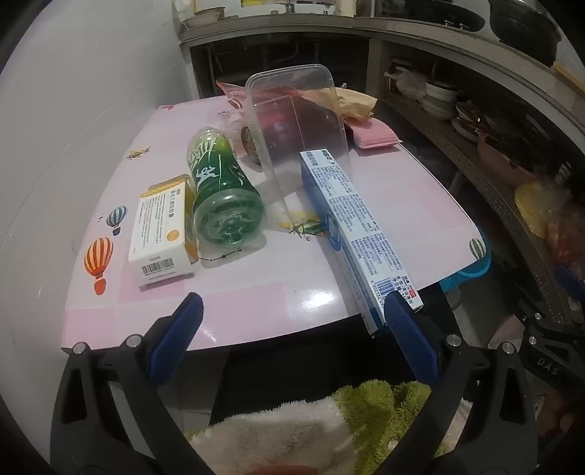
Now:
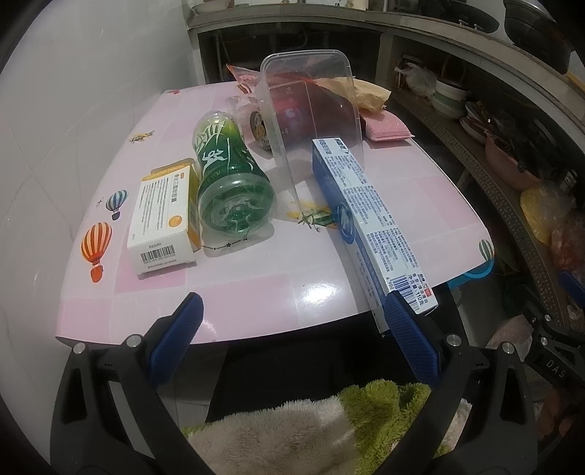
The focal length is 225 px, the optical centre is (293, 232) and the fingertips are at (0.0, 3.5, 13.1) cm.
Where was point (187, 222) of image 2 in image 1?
[184, 236]
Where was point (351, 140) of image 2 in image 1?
[338, 150]
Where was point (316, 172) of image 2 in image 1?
[305, 183]
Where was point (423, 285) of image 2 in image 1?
[407, 287]
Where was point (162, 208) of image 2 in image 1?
[160, 223]
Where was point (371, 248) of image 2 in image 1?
[355, 254]
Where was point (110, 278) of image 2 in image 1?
[113, 290]
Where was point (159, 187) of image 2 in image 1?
[157, 203]
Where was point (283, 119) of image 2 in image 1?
[272, 133]
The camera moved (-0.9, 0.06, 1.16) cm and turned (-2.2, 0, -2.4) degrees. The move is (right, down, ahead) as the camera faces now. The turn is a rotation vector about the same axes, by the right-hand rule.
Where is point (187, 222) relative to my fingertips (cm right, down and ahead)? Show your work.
In image 1: (184, 236)
Lens distortion: small
Corrected for the turn = (184, 236) rotated by (2.2, 0, 2.4) degrees = (184, 223)
Shift in x = 184 - 187 = -3 px, too small to triangulate
Depth: about 19.5 cm
Right of the camera: about -10.0 cm
Down from the camera: about -0.9 cm
From the fingertips = (right, down, depth) - fingertips = (-10.0, -0.9, 19.5) - (0.0, 3.5, 13.1) = (-10.0, -4.4, 6.4) cm
Between the fingers? no
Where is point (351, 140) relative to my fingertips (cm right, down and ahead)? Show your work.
In image 1: (338, 150)
Lens distortion: small
Corrected for the turn = (338, 150) rotated by (2.2, 0, 2.4) degrees = (342, 142)
Shift in x = 342 - 351 = -9 px, too small to triangulate
Depth: about 24.6 cm
Right of the camera: about 6.8 cm
Down from the camera: about -11.0 cm
From the fingertips = (right, down, depth) - fingertips = (6.8, -11.0, 24.6) - (0.0, 3.5, 13.1) = (6.8, -14.5, 11.5) cm
Between the fingers? no
